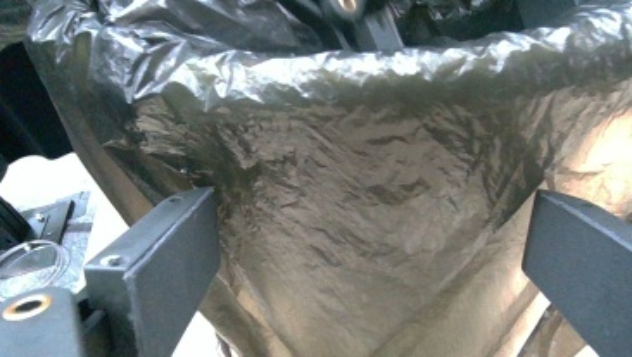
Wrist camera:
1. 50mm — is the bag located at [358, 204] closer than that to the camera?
no
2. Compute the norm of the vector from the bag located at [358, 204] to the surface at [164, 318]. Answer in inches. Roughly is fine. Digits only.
2
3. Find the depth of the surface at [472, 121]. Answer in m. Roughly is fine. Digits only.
0.08
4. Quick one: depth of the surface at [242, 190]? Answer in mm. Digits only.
97
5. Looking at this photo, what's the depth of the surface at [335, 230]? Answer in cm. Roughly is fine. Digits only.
10
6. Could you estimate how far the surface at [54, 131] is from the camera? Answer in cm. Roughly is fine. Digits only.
127
